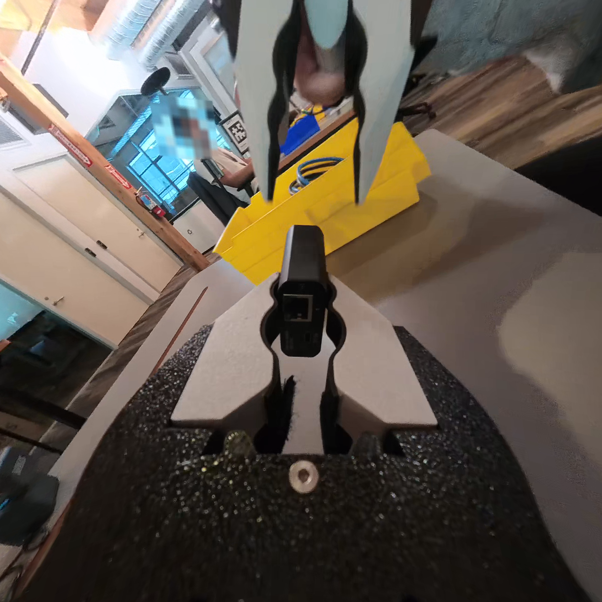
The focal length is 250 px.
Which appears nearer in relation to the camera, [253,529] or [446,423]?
[253,529]

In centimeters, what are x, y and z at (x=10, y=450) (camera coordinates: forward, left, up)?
(34.1, 39.2, -20.1)

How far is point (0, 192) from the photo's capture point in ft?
10.452

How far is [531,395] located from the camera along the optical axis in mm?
136

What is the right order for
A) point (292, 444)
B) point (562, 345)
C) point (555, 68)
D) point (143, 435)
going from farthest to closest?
1. point (555, 68)
2. point (292, 444)
3. point (562, 345)
4. point (143, 435)

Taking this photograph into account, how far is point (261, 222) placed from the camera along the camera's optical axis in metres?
0.334

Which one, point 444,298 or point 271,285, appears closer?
point 271,285

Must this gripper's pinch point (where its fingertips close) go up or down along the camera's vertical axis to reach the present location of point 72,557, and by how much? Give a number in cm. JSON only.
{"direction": "down", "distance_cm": 5.9}

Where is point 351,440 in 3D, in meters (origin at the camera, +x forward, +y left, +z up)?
(0.173, -0.034, -0.096)

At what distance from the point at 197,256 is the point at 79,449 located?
3.587 m

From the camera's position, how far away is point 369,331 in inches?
3.63

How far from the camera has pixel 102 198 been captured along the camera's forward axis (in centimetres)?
428.3

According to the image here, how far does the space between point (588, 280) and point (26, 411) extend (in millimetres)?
4261

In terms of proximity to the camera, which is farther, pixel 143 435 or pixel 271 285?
pixel 271 285

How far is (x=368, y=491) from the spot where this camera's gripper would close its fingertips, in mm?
117

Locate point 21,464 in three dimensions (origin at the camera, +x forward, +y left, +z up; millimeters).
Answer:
(333, 369, -216)

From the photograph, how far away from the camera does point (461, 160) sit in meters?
0.350

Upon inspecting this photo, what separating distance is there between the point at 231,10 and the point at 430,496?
19.5 centimetres

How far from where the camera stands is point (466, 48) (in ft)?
0.654

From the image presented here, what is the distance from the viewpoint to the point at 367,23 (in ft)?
0.364

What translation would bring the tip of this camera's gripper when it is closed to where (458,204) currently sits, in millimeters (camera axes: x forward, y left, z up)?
(133, -178, 93)

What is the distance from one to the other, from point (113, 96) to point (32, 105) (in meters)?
1.461

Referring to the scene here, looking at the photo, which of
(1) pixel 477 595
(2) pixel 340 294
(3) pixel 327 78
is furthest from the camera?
(3) pixel 327 78

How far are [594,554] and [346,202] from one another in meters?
0.325

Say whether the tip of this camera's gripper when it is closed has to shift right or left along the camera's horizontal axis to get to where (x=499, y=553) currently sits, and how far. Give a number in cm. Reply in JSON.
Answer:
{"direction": "right", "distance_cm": 3.2}

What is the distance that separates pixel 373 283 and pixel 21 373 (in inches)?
163.16

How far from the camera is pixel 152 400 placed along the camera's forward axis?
0.222ft
